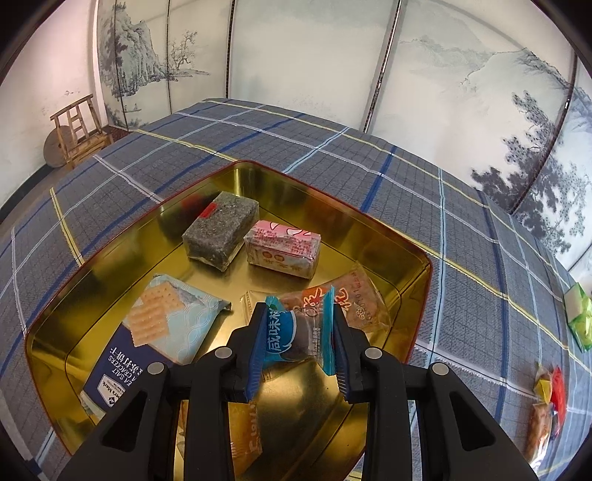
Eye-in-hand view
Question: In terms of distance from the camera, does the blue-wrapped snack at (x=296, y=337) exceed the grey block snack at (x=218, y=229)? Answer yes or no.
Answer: no

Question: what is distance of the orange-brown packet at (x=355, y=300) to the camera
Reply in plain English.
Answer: I'd estimate 14.4 cm.

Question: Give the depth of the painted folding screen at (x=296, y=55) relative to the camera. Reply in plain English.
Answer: 46.6 cm or so.

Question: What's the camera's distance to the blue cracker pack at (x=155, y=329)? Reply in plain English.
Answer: Somewhere near 11.5 cm.

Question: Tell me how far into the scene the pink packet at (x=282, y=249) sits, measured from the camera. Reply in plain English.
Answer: Its depth is about 14.9 cm.

